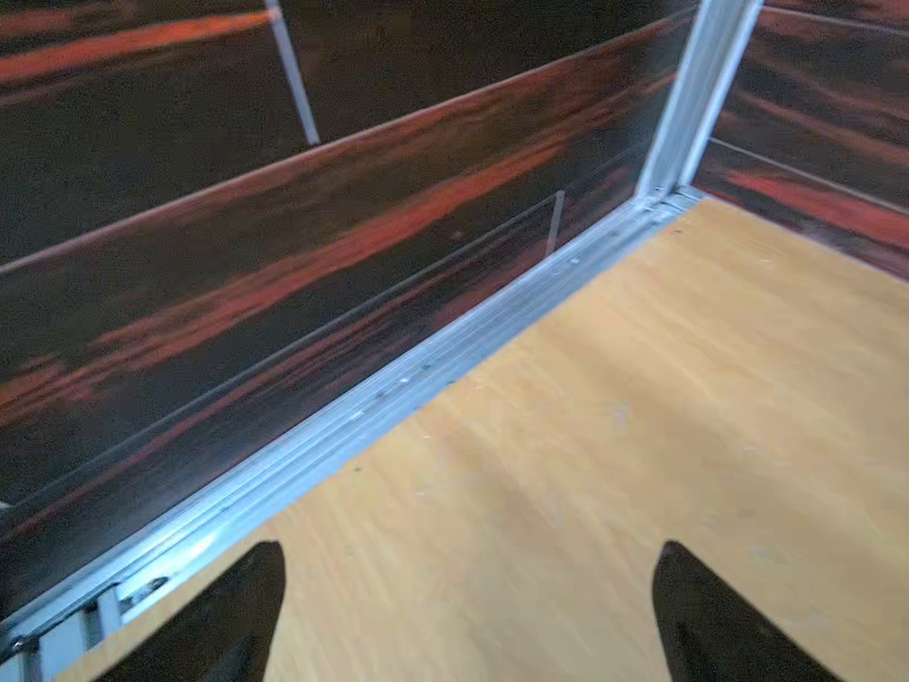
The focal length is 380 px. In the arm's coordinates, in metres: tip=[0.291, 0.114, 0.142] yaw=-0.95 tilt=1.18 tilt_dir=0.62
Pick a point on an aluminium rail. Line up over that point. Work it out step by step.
Aluminium rail: pixel (374, 407)
Where the gripper would land: (461, 630)
Gap right in the image ≈ -0.068 m
Gap up in the image ≈ 0.140 m
Image right, in the arm's axes = (cos(yaw), sin(yaw)) = (cos(-0.95), sin(-0.95)) = (0.582, -0.813)
Image up, in the arm's axes = (-sin(yaw), cos(yaw)) = (0.813, 0.582)
Move = gap right × image right + gap up × image up = -0.068 × (0.582, -0.813) + 0.140 × (0.813, 0.582) = (0.074, 0.137) m
Goal = tip + move = (0.291, 0.114) + (0.074, 0.137) = (0.365, 0.251) m
Distance to move = √(0.074² + 0.137²) = 0.156 m
Lined up already (within 0.02 m)? 0.156 ≥ 0.02, so no
